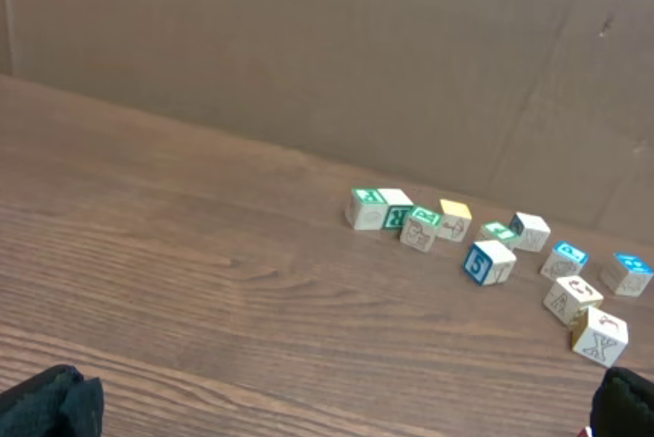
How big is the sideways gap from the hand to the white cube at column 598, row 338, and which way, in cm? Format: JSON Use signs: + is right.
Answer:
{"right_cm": 21.5}
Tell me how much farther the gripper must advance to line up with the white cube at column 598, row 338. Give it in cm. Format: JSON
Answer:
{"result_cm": 23.8}
